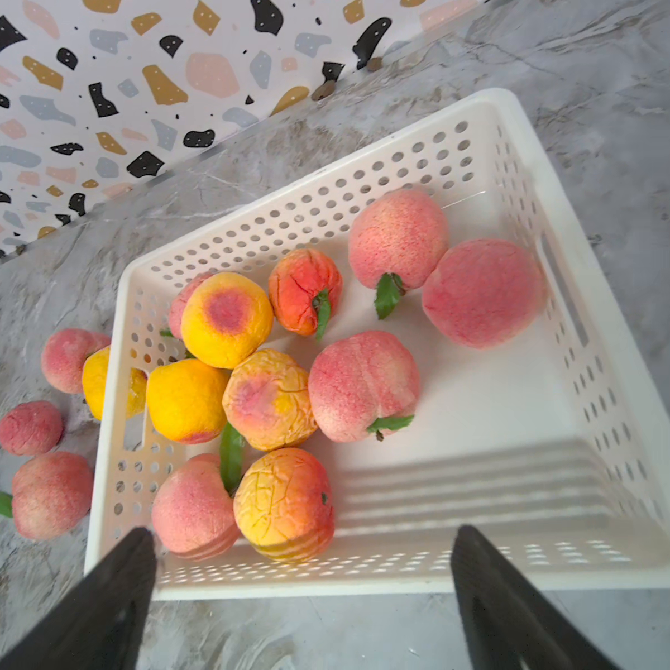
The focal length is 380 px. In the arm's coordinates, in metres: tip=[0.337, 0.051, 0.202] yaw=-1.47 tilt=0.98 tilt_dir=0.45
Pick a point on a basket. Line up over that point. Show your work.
Basket: at (414, 580)
Going straight down, the gripper lands at: (436, 530)
Offset right in the picture: about 0.000 m
Offset up in the picture: about -0.018 m
Picture right, in the arm's axes = (cos(yaw), sin(yaw)) = (cos(-1.47), sin(-1.47)) = (0.101, -0.995)
Picture up, in the arm's axes = (-sin(yaw), cos(yaw)) = (0.995, 0.101)
Move = offset right * picture right + offset up * picture up = 0.000 * (0.101, -0.995) + (-0.018) * (0.995, 0.101) = (-0.018, -0.002) m
Target = tip + move = (0.337, 0.051) + (-0.018, -0.002) = (0.319, 0.049) m
Length of the move = sqrt((-0.018)^2 + (-0.002)^2) = 0.018 m
Lined up already (within 0.02 m)? 0.018 < 0.02, so yes
